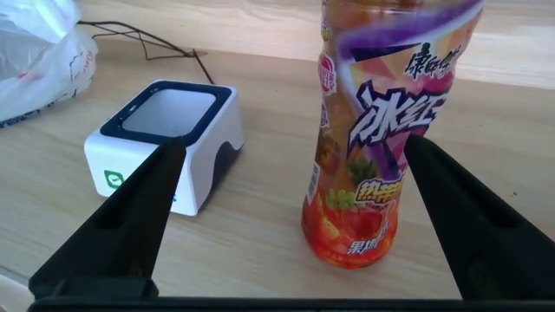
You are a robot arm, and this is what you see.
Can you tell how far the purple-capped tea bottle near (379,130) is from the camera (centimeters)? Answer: About 12.1 cm.
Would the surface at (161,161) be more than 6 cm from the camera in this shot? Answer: Yes
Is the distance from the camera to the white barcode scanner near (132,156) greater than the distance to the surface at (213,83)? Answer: No
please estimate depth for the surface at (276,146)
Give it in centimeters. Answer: The camera is 31.4 cm from the surface at (276,146).
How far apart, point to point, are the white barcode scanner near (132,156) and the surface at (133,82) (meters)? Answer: Straight line: 0.309 m.
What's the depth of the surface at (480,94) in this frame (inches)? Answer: Its depth is about 16.4 in.
